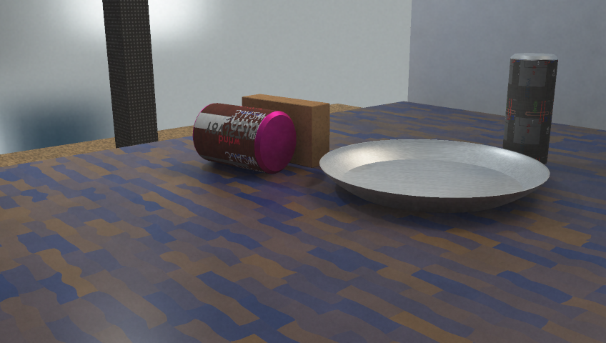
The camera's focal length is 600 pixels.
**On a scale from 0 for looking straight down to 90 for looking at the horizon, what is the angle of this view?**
~74 deg

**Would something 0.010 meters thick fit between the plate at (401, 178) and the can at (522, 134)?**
yes

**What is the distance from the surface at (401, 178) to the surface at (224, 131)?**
~0.211 meters

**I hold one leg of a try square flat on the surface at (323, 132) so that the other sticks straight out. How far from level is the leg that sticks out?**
~0 deg

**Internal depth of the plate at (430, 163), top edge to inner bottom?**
~0.020 meters

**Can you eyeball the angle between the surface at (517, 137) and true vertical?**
~0 deg

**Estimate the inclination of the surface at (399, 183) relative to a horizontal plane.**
~0 deg

